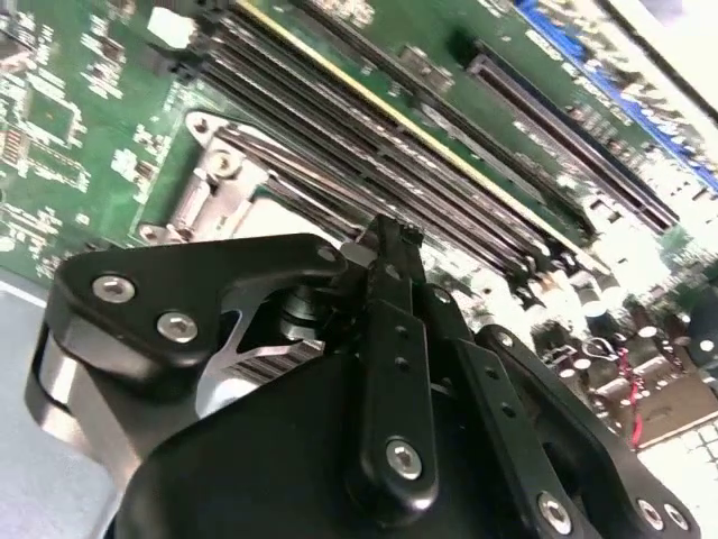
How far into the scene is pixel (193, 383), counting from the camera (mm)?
73 mm or so.
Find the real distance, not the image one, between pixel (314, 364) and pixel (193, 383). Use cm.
Best guess: 2.2 cm.
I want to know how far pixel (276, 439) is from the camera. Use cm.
6.6 cm from the camera.
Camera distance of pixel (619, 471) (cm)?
Looks like 8.3 cm.
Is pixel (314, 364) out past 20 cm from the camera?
no
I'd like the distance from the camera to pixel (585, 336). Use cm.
Looks like 19.3 cm.
